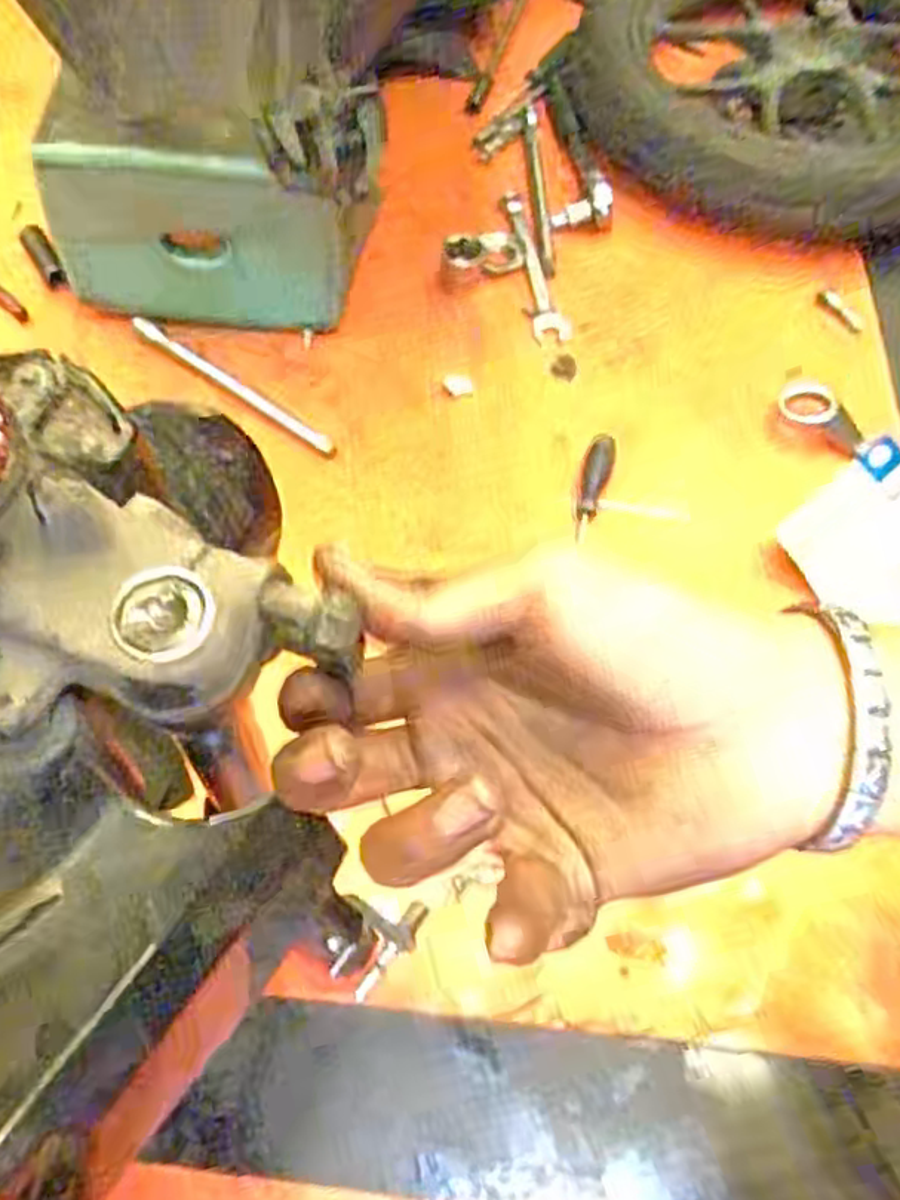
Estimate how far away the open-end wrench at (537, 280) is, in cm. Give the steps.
Opposite edges: (517, 194), (556, 342)
Actual size parallel to the image plane ≈ 15.6 cm
Size in pixels = sqrt((556 - 517)^2 + (342 - 194)^2) = 153 px
Focal length ≈ 900 px
Depth = focal length * actual size / size in pixels = 900 * 15.6 / 153 = 91.8 cm
